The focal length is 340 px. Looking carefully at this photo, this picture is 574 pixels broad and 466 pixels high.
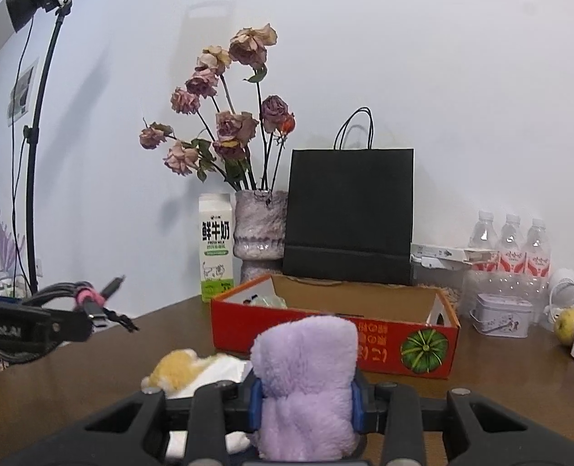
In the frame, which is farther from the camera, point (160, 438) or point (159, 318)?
point (159, 318)

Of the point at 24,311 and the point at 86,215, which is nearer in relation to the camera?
the point at 24,311

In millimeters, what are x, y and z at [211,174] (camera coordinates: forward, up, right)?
(901, 162, -205)

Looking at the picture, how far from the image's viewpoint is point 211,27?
2.918 feet

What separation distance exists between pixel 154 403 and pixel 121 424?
0.011 meters

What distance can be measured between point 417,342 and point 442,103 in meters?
0.553

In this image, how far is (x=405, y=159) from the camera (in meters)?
0.585

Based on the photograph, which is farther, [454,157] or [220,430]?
[454,157]

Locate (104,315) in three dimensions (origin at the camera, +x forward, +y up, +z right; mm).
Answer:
(176, -44, -109)

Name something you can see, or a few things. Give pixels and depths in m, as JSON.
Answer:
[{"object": "red box", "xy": [384, 346], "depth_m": 0.377}, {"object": "fluffy purple plush", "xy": [308, 384], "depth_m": 0.103}]

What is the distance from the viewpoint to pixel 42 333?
0.127 meters

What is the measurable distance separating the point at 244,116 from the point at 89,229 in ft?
2.811

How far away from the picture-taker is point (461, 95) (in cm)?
64.1

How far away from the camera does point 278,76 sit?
81.0 cm

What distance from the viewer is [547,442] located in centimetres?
4.5

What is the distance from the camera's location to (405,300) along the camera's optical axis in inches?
22.85

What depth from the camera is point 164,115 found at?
964 mm

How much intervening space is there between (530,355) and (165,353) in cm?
56.3
